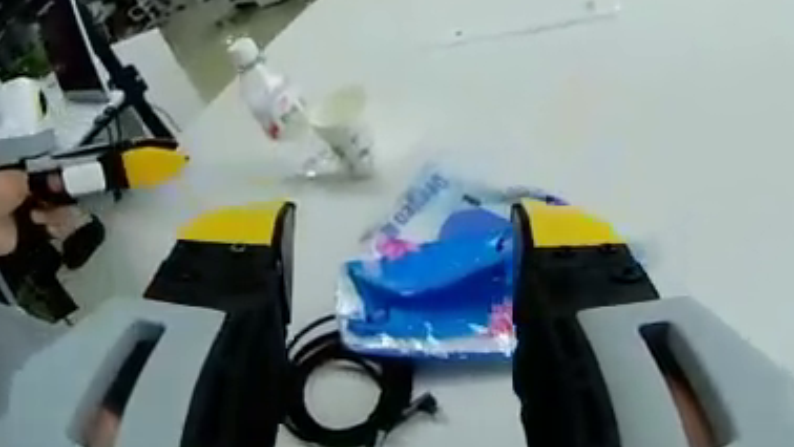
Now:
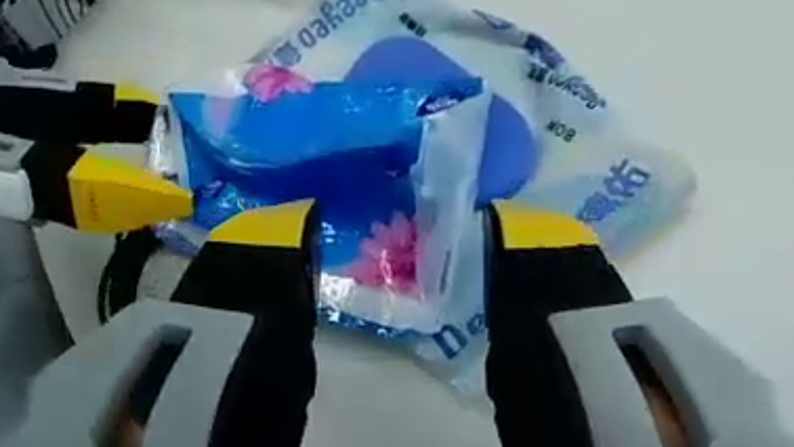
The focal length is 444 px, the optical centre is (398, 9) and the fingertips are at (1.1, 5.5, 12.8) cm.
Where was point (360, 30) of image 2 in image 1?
[437, 209]
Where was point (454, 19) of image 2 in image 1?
[501, 194]
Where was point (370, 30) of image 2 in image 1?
[444, 208]
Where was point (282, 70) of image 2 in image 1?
[394, 240]
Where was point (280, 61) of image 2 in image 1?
[388, 235]
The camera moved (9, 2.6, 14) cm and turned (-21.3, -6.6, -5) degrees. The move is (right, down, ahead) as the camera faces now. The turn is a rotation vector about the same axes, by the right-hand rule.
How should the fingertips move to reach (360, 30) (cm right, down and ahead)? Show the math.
In image 1: (437, 209)
Lens distortion: small
Without the rotation = (437, 209) rotated by (21.3, 6.6, 5) degrees = (474, 38)
Parallax in x = 474 − 360 = 114 px
Pixels from centre = 474 − 398 = 76 px
Depth = (focal length × move right − pixels from centre × move ahead) ÷ parallax = (444 × 9 − 76 × 14) ÷ 114 = (3996 − 1064) ÷ 114 = 2932 ÷ 114 = 25.7 cm
Right of the camera = (x − centre x) × depth ÷ focal length = (360 − 398) × 25.7 ÷ 444 = -2.2 cm
Down from the camera = (y − centre y) × depth ÷ focal length = (30 − 9) × 25.7 ÷ 444 = 1.2 cm
Offset = (right, down, depth) − fingertips = (-2.2, 1.2, 25.7) − (1.1, 5.5, 12.8) = (-3.3, -4.3, 12.9) cm
Between the fingers? no
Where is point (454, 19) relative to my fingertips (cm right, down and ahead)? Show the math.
In image 1: (501, 194)
Lens distortion: too large to triangulate
Estimated depth ≈ 23.0 cm
Right of the camera = (x − centre x) × depth ÷ focal length = (454 − 398) × 23.0 ÷ 444 = 2.9 cm
Down from the camera = (y − centre y) × depth ÷ focal length = (19 − 9) × 23.0 ÷ 444 = 0.5 cm
Offset = (right, down, depth) − fingertips = (2.9, 0.5, 23.0) − (1.1, 5.5, 12.8) = (1.8, -5.0, 10.2) cm
Between the fingers? no
